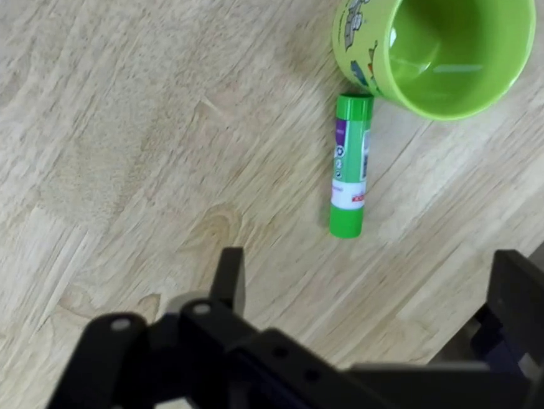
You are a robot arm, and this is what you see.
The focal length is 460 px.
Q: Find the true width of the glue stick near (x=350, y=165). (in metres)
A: ~0.024 m.
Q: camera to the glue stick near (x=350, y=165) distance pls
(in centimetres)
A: ~32.9 cm.
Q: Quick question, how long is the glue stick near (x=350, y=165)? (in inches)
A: ~4.2 in.
